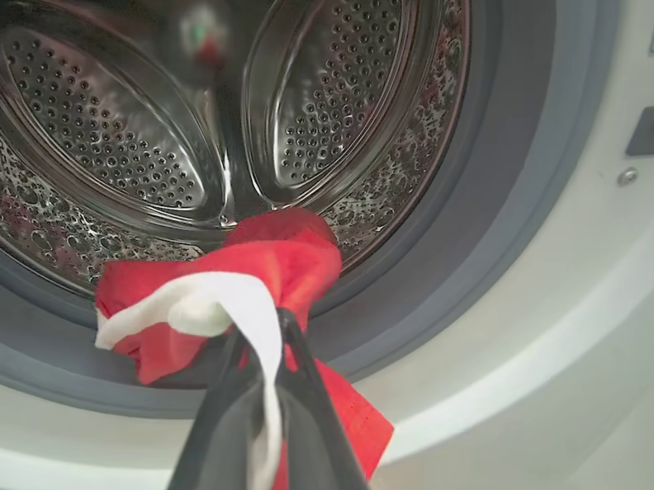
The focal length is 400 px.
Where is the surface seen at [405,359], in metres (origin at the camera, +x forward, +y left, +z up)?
(0.217, -0.042, -0.061)

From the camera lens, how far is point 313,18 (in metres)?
0.430

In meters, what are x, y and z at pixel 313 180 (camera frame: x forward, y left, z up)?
(0.524, 0.018, 0.082)

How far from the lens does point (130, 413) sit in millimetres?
208

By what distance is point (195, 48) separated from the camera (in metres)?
0.412

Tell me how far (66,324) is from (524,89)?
0.840 ft

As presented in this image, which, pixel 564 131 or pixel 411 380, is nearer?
pixel 564 131

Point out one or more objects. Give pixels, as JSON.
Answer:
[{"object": "grey seal", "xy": [492, 207]}, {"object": "steel drum", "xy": [103, 124]}]

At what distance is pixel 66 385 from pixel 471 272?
0.211 m

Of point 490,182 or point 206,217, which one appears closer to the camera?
point 490,182

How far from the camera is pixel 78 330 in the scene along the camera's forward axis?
0.219 meters

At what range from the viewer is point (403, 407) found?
0.778 feet

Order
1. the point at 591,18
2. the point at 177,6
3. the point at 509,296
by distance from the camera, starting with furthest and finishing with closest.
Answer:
the point at 177,6 > the point at 509,296 > the point at 591,18

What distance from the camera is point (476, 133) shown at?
0.186 meters

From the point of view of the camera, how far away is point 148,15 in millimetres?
383

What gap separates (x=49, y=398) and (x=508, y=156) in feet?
0.813

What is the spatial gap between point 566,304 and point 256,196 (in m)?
0.398

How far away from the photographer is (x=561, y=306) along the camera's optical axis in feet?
0.670
